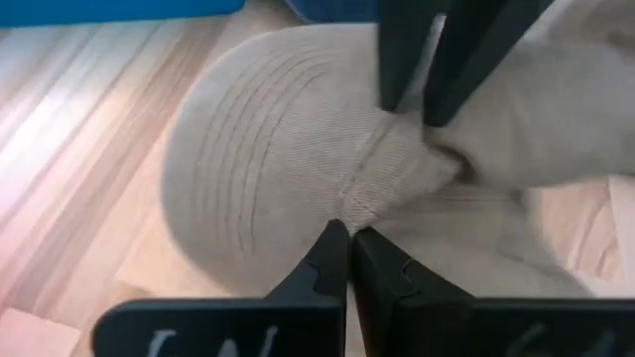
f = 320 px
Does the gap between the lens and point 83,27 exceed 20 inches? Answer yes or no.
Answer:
No.
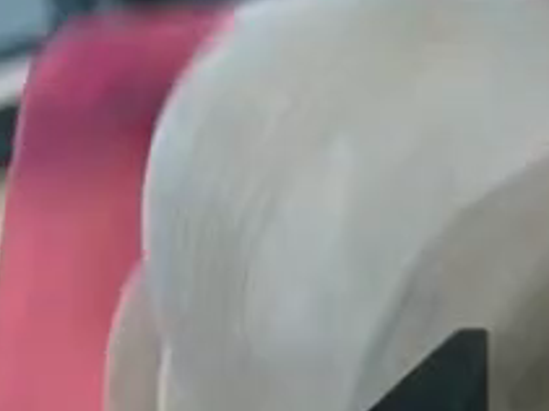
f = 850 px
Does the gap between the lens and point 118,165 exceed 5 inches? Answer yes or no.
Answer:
Yes.
